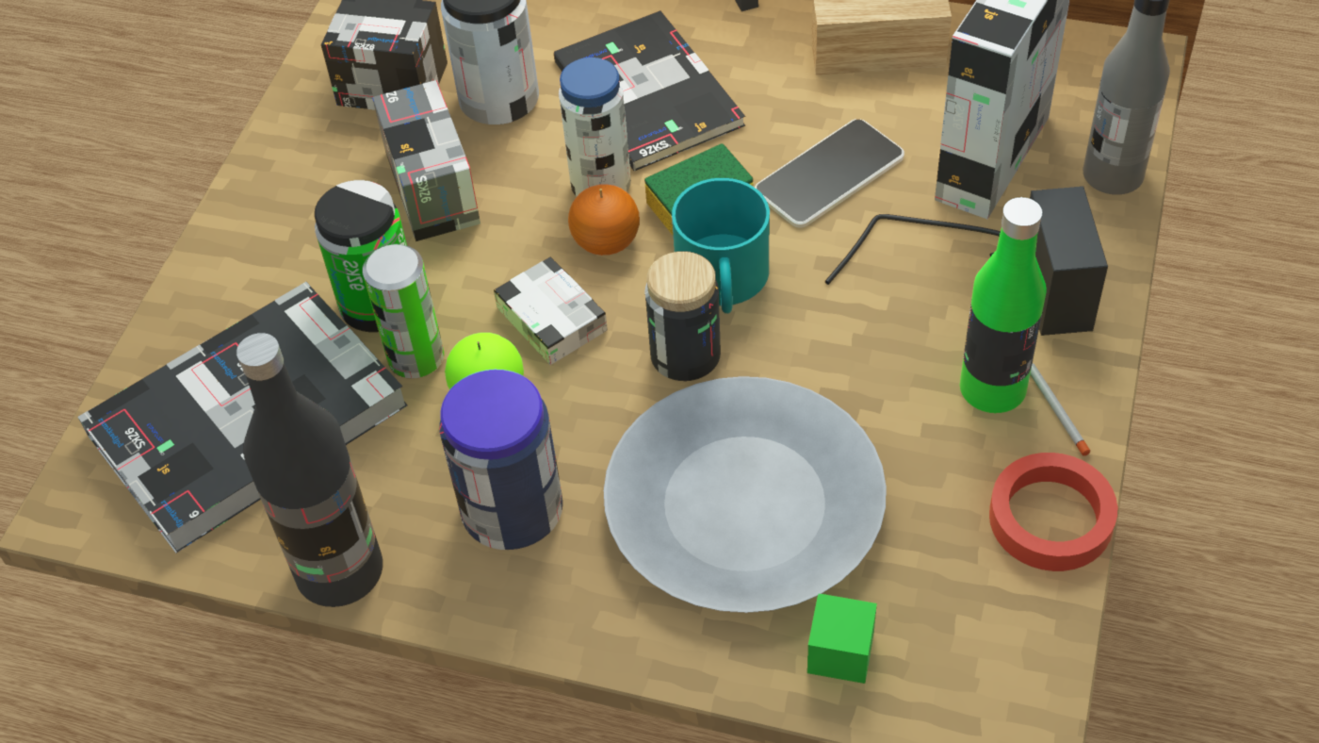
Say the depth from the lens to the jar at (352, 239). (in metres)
1.55m

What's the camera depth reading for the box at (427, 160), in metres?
1.68m

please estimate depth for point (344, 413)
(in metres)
1.56m

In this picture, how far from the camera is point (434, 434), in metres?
1.58m

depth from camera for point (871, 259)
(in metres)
1.68m

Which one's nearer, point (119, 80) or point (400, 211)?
point (400, 211)

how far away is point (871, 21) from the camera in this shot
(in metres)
1.78m

